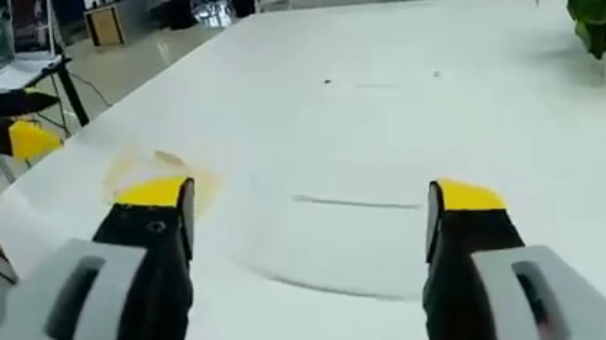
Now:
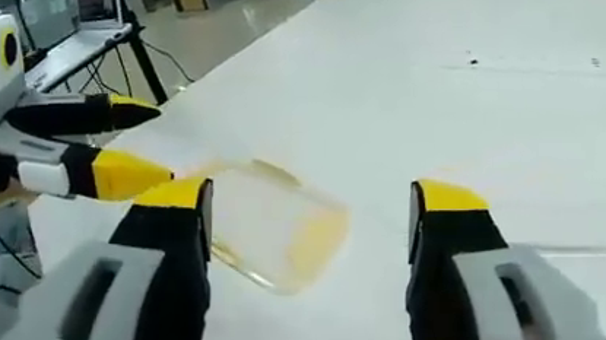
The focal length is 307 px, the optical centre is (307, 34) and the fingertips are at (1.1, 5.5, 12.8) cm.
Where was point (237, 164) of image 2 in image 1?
[147, 157]
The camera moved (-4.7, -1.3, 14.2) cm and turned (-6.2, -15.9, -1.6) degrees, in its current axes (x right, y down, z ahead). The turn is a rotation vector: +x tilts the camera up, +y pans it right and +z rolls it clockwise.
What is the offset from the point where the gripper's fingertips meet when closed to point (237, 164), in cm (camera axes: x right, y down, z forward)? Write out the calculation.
Match in image 1: (147, 157)
Lens distortion: too large to triangulate
Depth by eye: about 33.8 cm
Right of the camera: about -8.4 cm
Down from the camera: about 15.5 cm
From the fingertips = (right, down, depth) - fingertips = (-8.4, 15.5, 33.8) - (1.1, 5.5, 12.8) = (-9.5, 10.0, 21.0) cm
Would the fingertips close on that exact spot? no
